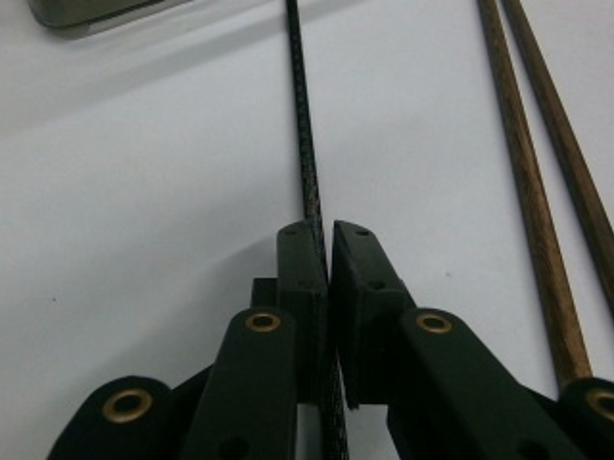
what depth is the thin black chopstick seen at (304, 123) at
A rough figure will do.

137 millimetres

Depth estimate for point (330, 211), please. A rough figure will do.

125 millimetres

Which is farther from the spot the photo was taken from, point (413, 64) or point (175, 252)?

point (413, 64)

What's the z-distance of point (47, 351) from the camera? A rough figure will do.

98 millimetres

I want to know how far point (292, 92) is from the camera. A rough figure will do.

144 millimetres

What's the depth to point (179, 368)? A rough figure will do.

100 millimetres

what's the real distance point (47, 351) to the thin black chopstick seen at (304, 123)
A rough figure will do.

98 millimetres

